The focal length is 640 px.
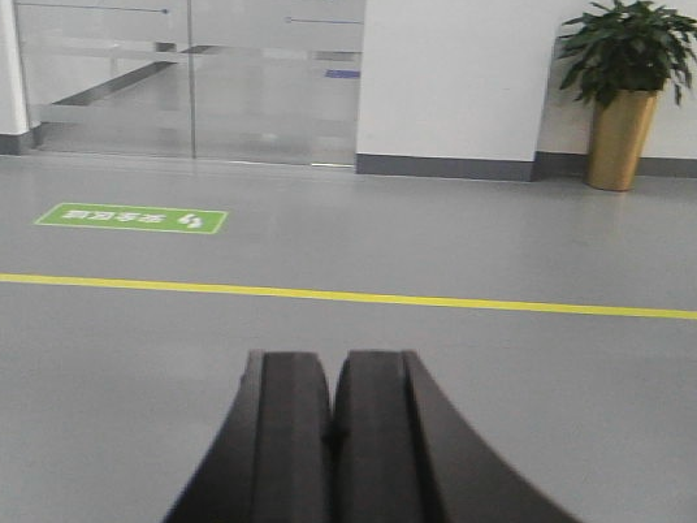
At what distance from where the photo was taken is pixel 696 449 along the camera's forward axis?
65.43 inches

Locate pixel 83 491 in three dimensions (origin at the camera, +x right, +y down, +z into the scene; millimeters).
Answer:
(-496, 430, 1226)

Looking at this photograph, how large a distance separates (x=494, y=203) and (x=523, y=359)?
127.3 cm

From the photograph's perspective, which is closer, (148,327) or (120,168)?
(148,327)

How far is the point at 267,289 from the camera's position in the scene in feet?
6.900

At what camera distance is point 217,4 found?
338.4 cm

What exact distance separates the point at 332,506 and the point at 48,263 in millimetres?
2557

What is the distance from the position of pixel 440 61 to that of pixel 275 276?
6.076 feet

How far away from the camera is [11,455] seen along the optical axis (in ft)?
4.248

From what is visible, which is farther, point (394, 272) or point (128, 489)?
point (394, 272)

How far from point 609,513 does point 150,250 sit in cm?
168.3

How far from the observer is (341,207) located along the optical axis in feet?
9.642

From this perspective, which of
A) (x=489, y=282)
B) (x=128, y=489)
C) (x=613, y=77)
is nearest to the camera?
(x=128, y=489)

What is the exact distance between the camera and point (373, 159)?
347.0cm

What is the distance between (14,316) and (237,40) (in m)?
2.157

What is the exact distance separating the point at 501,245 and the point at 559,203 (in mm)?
709

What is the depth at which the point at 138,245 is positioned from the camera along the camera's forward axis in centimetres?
239.8

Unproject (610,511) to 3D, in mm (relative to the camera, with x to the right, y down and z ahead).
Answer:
(573, 546, 1458)

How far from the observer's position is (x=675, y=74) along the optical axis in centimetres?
318.7

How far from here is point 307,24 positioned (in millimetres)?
3409

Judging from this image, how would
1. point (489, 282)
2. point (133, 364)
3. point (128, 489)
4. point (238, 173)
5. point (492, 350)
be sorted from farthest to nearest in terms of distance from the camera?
1. point (238, 173)
2. point (489, 282)
3. point (492, 350)
4. point (133, 364)
5. point (128, 489)

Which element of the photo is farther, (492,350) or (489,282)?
(489,282)

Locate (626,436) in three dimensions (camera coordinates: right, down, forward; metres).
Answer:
(0.708, 0.445, 1.690)
